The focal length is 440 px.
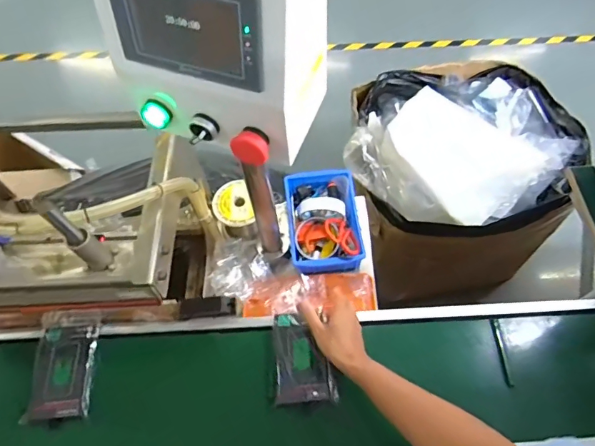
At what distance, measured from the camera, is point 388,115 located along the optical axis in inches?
49.77

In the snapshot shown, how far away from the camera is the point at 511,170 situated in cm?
110.2

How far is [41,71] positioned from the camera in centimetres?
219.8

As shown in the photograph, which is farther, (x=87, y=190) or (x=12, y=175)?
(x=12, y=175)

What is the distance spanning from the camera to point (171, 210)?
62.7 cm

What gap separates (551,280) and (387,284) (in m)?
0.563

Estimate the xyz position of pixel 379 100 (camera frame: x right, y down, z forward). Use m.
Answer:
(0.238, -0.355, 1.246)

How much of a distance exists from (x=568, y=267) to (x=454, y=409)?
119.9 centimetres

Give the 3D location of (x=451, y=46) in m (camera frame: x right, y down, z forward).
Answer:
(0.758, -0.869, 2.093)

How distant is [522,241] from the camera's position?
1167mm

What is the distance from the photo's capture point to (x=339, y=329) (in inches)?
24.54

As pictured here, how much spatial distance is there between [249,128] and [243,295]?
420 mm

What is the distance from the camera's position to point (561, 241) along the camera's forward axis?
4.435 feet

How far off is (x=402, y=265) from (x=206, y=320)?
0.727m

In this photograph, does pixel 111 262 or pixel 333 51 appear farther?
pixel 333 51

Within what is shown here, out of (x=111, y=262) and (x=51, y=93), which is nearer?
(x=111, y=262)

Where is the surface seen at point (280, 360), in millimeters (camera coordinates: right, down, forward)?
(-25, 207, 662)

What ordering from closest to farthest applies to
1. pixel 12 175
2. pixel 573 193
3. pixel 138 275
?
1. pixel 138 275
2. pixel 573 193
3. pixel 12 175

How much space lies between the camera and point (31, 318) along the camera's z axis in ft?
2.372

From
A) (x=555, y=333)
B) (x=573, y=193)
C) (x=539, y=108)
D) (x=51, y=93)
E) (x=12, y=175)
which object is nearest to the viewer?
(x=555, y=333)

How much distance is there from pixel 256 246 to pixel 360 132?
44.4 centimetres

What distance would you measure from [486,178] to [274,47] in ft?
3.114

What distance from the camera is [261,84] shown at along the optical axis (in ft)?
1.261
